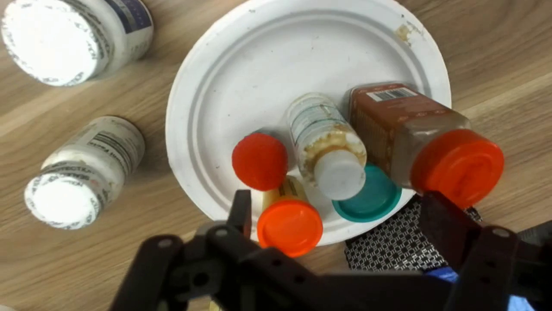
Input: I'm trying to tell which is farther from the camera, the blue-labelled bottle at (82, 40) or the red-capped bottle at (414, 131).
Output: The red-capped bottle
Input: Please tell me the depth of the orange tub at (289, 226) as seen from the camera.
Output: About 23.9 centimetres
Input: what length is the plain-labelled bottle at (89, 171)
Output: About 8.7 centimetres
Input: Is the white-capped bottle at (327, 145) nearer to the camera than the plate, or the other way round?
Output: The white-capped bottle
